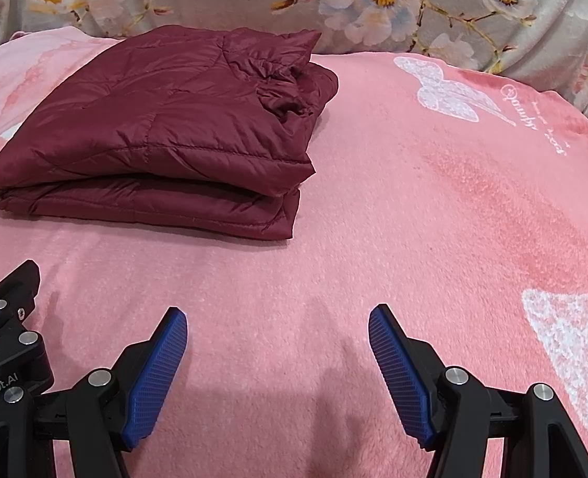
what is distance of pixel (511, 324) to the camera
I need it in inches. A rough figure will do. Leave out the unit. 6
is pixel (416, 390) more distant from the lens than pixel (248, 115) No
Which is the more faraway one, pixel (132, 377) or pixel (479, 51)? pixel (479, 51)
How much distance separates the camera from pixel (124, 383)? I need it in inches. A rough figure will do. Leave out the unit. 3
